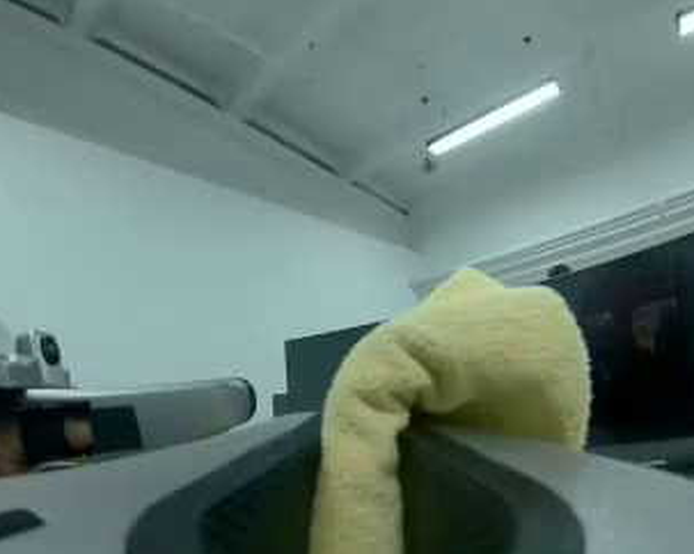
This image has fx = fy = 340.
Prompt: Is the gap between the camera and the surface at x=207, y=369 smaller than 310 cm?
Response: Yes.

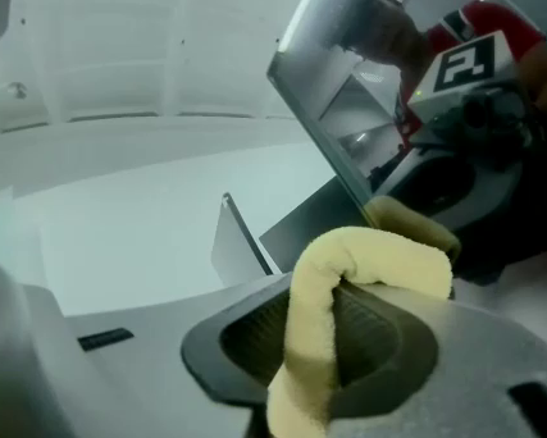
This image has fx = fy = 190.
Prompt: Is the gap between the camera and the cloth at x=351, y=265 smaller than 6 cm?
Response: No.

